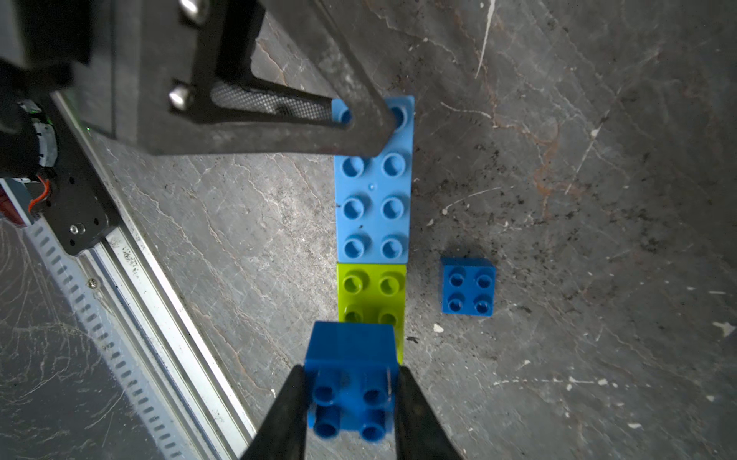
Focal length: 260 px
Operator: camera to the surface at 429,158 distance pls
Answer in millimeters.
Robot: 176 mm
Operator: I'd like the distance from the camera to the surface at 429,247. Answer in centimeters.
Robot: 18.7 cm
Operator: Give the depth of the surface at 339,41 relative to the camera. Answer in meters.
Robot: 0.074 m
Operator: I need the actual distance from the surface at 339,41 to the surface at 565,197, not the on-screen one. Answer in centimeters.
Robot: 16.7 cm
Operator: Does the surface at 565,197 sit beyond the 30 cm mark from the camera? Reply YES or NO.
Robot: NO
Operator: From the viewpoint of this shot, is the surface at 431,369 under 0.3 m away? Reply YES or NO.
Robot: YES
